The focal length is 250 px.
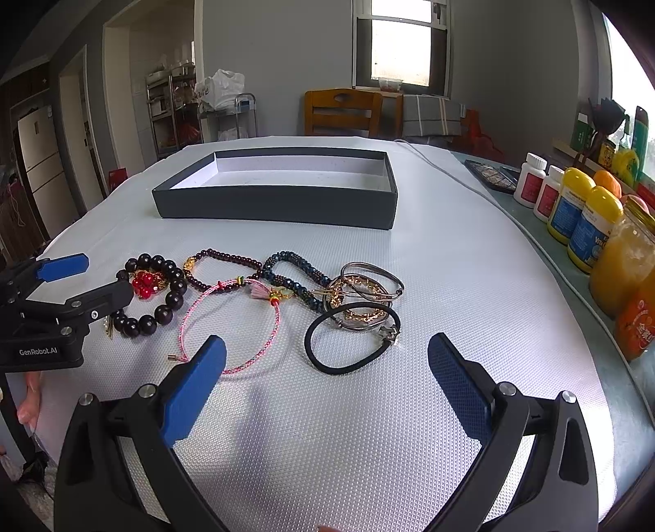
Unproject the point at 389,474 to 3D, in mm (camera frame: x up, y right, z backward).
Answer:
(-98, 31, -88)

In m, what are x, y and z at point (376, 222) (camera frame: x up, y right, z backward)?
(0.046, 0.052, -0.244)

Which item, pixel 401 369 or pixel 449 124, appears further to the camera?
pixel 449 124

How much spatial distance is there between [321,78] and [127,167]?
197.9 cm

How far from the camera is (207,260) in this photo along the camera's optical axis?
21.3 cm

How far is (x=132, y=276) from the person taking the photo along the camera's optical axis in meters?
0.182

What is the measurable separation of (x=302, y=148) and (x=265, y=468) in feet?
1.293

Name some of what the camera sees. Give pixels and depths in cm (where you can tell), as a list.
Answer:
- white cable [480, 194]
- black hair tie [352, 344]
- gold chain [364, 286]
- empty dark grey box [278, 206]: 24.9 cm
- dark blue bead bracelet [292, 274]
- pink cord bracelet [245, 322]

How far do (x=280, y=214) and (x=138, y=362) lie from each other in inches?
7.60

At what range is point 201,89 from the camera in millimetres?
974

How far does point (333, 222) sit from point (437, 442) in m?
0.213

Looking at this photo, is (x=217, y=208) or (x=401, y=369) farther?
(x=217, y=208)

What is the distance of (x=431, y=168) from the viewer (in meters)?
0.421

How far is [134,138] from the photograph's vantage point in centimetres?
167.9

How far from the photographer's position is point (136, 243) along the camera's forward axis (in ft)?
0.786

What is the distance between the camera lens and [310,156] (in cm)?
36.8

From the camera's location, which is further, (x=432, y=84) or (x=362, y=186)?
(x=432, y=84)

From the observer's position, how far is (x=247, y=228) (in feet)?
0.826
